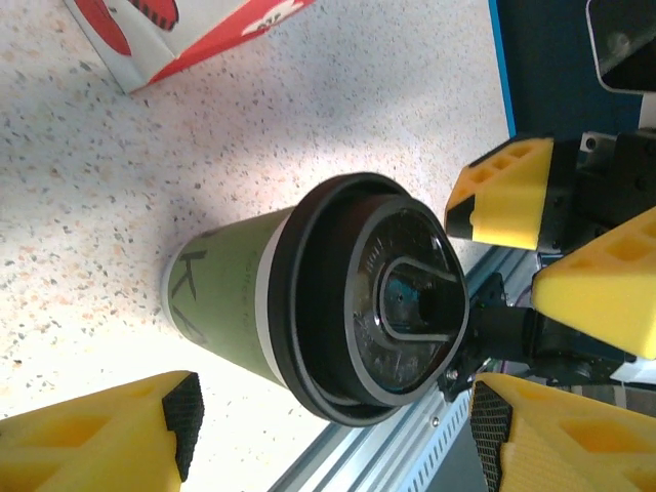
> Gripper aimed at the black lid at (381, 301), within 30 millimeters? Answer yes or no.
yes
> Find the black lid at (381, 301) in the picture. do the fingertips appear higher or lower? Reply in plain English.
In the picture, the fingertips appear lower than the black lid at (381, 301).
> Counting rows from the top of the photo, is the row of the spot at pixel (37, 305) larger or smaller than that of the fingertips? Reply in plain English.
The row number is smaller for the spot at pixel (37, 305).
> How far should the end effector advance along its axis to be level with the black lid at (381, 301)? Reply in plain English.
38 millimeters or so.
